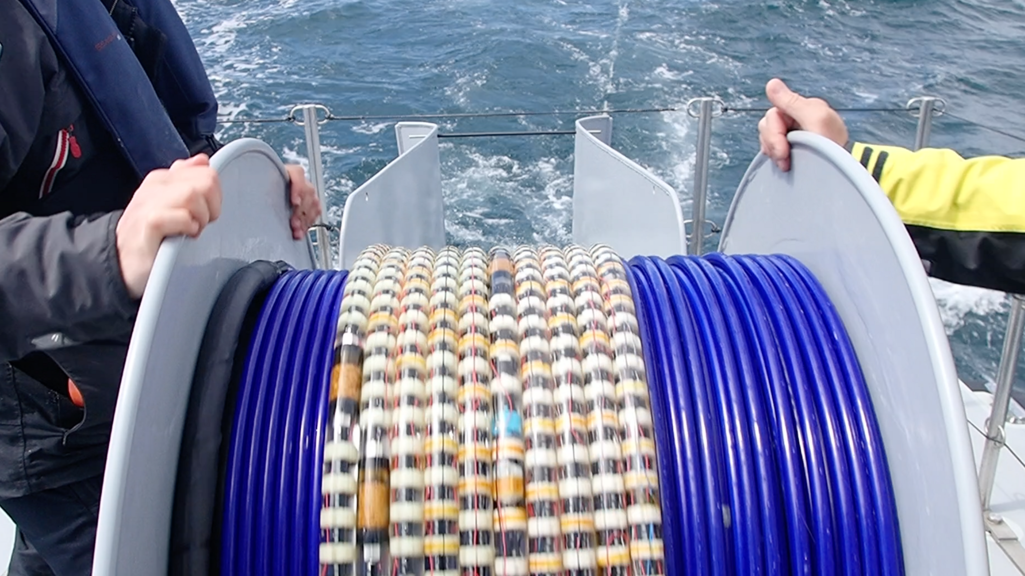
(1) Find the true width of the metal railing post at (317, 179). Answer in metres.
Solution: 0.03m
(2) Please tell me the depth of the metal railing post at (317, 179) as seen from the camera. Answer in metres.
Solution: 2.67m
